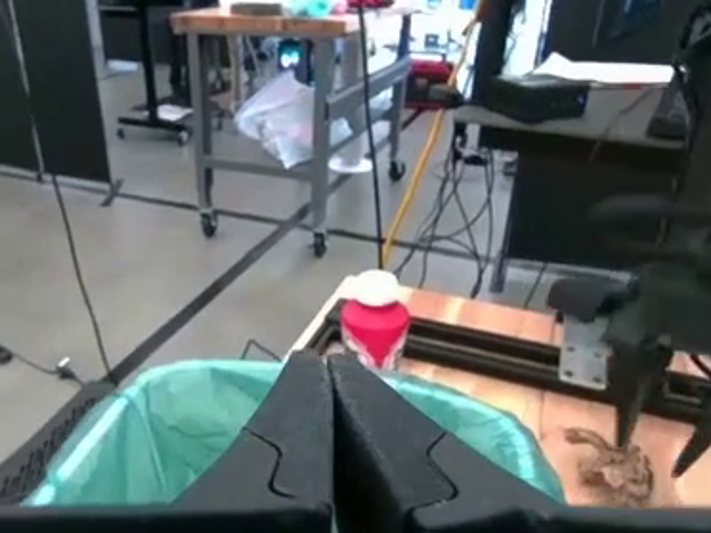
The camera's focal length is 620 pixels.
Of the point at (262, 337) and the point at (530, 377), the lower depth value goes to the point at (530, 377).
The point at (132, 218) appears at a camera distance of 3.15 m.
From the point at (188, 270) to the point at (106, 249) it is 0.47 m.
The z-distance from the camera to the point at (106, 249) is 2.81 m.
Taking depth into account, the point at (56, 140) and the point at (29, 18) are 0.64 m apart.
